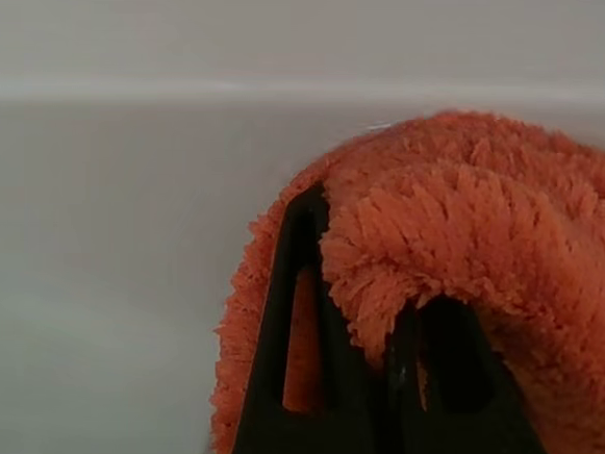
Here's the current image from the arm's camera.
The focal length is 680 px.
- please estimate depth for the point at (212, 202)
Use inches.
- roughly 6.3 inches
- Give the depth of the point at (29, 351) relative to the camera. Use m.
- roughly 0.166 meters
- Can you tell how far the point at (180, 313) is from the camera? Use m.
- roughly 0.182 meters
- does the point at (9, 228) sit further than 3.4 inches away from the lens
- yes
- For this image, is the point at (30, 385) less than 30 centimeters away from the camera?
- yes
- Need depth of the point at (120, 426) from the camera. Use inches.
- roughly 6.9 inches
